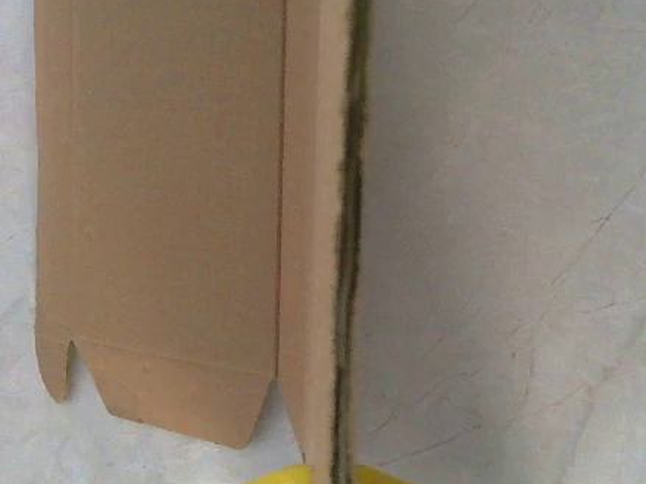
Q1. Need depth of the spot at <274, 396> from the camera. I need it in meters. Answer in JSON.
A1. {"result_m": 0.319}

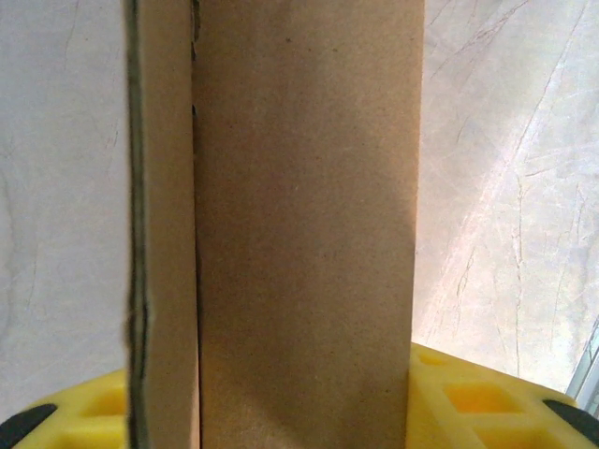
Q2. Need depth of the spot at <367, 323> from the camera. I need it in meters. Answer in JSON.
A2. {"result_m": 0.073}

